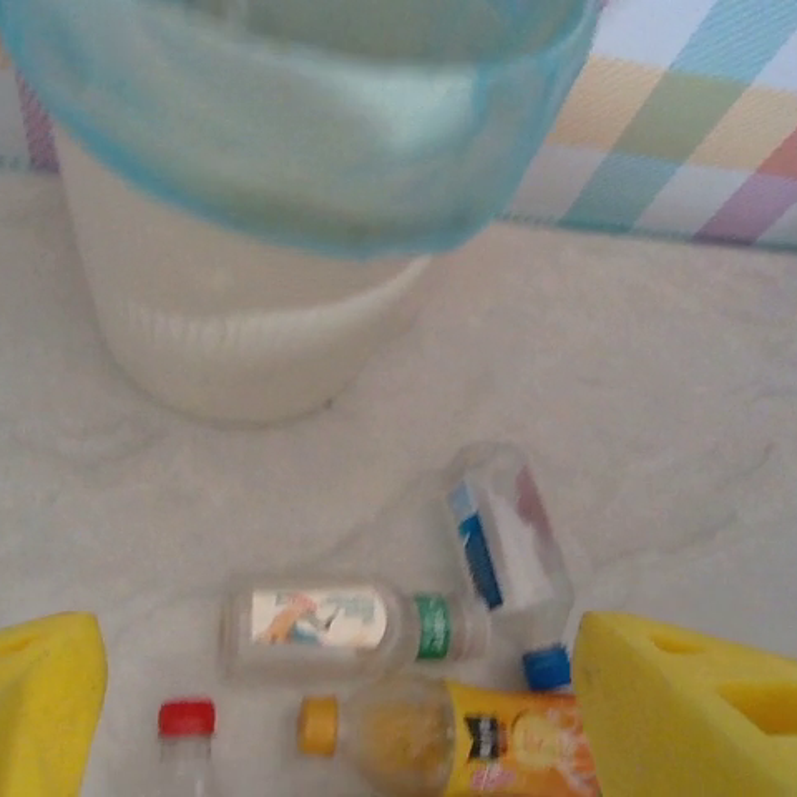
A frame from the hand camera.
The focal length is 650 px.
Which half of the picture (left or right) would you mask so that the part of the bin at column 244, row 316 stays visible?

right

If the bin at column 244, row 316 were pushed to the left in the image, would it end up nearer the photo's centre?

no

